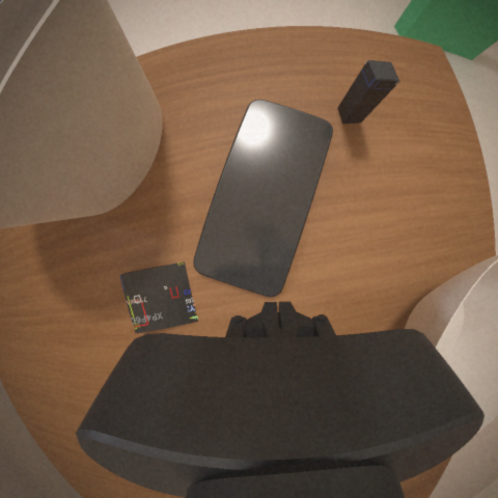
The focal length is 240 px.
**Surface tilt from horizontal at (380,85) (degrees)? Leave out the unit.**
89

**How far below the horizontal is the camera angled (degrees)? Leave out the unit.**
85

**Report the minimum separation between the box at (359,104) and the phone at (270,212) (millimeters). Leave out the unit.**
12

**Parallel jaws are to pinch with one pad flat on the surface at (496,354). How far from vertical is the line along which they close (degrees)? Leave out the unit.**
63

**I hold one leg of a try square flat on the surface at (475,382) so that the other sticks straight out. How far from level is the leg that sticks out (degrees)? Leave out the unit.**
28

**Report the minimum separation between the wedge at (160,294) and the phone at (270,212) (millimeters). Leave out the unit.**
9

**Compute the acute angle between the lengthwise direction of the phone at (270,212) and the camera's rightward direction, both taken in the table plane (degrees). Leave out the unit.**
72

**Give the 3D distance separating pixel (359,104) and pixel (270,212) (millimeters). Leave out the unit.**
101

